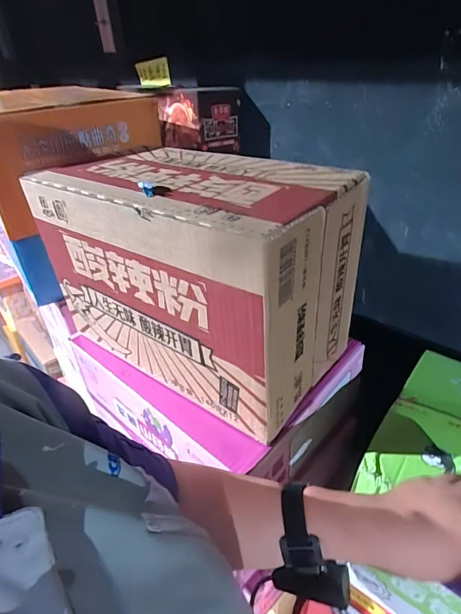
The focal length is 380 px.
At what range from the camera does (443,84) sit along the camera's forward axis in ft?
1.95

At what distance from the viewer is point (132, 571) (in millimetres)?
209

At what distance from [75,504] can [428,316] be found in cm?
71.3

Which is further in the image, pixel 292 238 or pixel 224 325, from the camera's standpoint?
pixel 224 325

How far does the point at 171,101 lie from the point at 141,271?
2.219 ft

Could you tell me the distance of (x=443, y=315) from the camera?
719mm

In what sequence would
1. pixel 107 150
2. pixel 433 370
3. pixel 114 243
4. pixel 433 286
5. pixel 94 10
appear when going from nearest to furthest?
pixel 114 243 → pixel 433 370 → pixel 107 150 → pixel 433 286 → pixel 94 10

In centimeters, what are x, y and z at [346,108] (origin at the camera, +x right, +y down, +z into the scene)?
(22.2, -38.1, 73.6)

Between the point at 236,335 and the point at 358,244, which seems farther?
the point at 358,244

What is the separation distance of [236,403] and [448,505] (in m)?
0.23

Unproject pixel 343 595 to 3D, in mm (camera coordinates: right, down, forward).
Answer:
(102, 263, 349)

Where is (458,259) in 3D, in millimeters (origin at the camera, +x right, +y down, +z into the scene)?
(407, -85, 686)

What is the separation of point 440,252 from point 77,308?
0.65 metres

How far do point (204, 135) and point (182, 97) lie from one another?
0.337 feet

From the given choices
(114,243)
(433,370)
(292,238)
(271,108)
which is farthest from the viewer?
(271,108)

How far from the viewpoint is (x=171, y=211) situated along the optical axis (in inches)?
14.70

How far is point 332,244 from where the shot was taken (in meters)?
0.42

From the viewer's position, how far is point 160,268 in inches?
16.31

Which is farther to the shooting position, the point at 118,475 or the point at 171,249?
the point at 171,249

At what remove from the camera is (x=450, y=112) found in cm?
60.7

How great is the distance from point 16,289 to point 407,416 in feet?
5.00

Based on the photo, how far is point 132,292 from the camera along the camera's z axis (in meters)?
0.48

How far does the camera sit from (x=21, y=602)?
15.9 cm
